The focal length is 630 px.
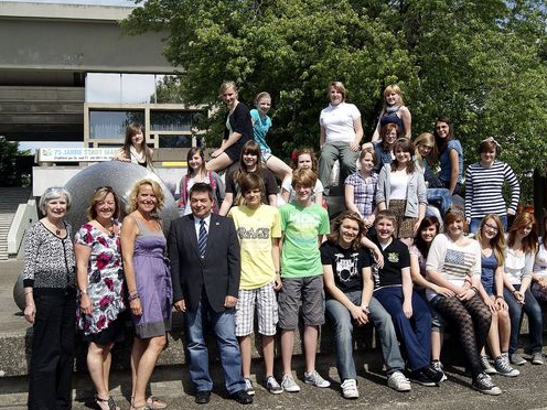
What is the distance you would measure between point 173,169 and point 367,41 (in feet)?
48.0

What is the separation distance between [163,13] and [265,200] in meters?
16.3

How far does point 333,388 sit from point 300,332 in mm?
570

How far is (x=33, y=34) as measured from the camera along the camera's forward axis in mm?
35537

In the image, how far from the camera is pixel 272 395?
536 centimetres

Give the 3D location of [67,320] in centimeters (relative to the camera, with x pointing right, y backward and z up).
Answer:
(-157, -481, -88)

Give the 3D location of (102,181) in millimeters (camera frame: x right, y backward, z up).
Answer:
(-1656, -6085, 229)

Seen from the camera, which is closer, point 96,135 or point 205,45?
point 205,45

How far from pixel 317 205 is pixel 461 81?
541 inches

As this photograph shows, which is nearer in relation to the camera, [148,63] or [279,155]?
[279,155]

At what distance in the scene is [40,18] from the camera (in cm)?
3500

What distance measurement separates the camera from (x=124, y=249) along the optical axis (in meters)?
4.83

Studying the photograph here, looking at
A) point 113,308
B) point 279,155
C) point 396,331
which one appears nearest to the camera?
point 113,308

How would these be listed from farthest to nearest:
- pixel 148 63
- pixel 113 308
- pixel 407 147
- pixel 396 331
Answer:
1. pixel 148 63
2. pixel 407 147
3. pixel 396 331
4. pixel 113 308

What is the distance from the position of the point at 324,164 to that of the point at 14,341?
450 cm

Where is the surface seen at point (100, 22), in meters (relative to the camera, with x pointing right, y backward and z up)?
(-9.82, -35.82, 10.38)

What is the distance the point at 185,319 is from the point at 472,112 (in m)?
14.5

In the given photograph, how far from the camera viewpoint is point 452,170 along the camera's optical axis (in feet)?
26.5

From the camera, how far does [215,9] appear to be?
18.8 meters

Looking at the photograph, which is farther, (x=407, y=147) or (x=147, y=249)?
(x=407, y=147)

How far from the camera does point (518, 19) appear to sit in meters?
21.5

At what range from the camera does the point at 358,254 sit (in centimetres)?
585

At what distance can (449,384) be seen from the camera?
5711 millimetres
